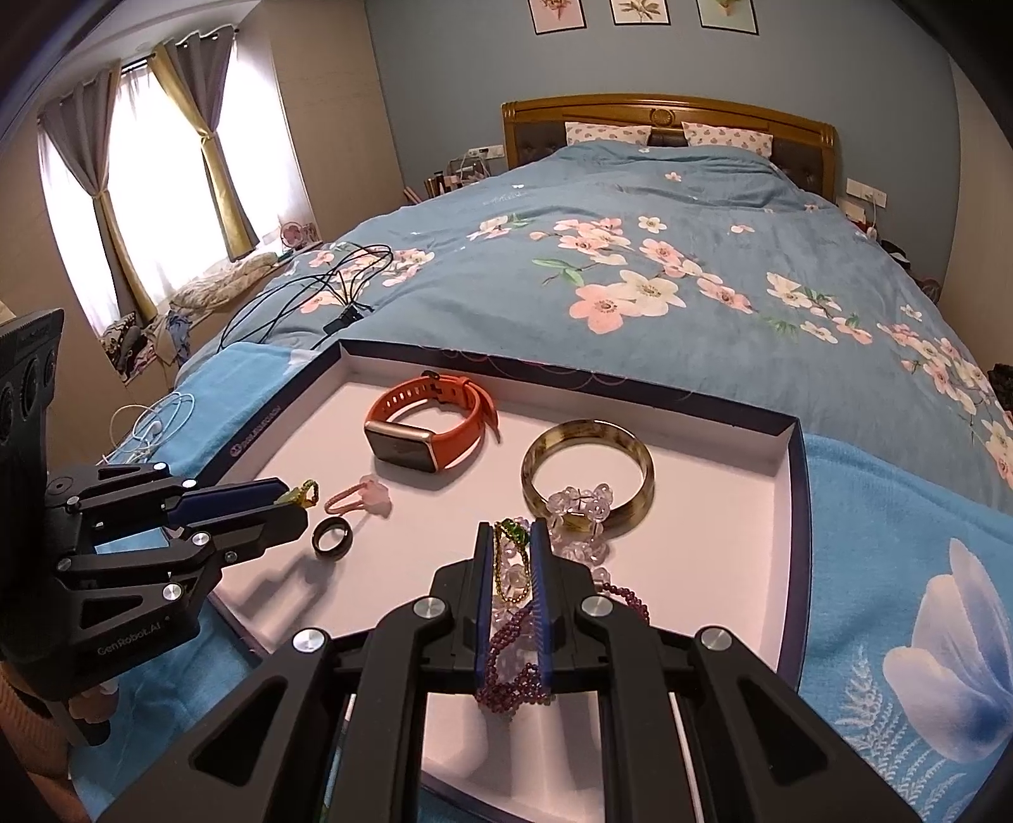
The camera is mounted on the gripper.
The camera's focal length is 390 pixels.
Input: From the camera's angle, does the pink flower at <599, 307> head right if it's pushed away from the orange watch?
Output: yes
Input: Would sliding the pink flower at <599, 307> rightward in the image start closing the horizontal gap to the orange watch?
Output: no
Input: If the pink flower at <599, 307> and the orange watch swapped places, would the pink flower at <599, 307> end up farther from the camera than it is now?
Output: no
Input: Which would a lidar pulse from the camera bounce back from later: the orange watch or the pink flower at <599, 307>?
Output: the pink flower
